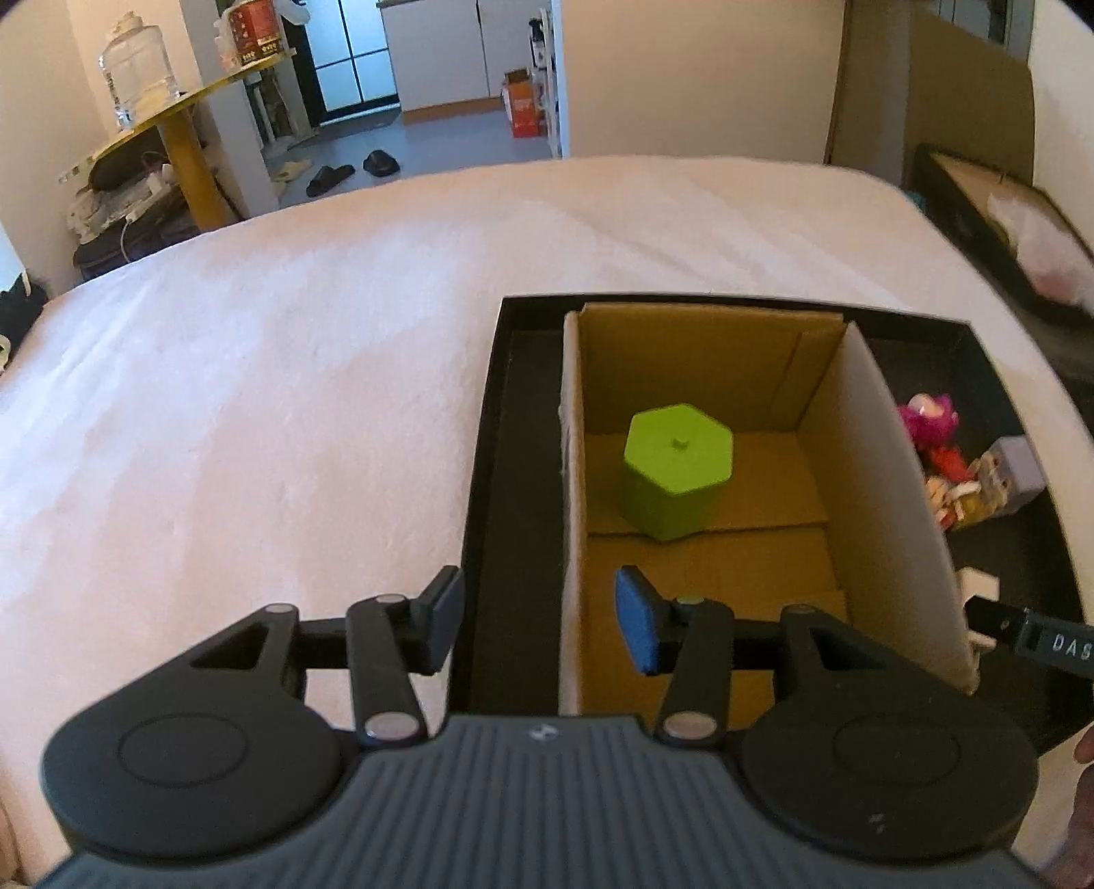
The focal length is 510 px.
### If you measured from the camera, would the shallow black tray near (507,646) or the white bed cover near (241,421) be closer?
shallow black tray

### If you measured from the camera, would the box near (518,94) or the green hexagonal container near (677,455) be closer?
green hexagonal container

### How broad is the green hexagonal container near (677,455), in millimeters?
51

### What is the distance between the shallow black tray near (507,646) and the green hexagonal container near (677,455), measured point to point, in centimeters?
12.9

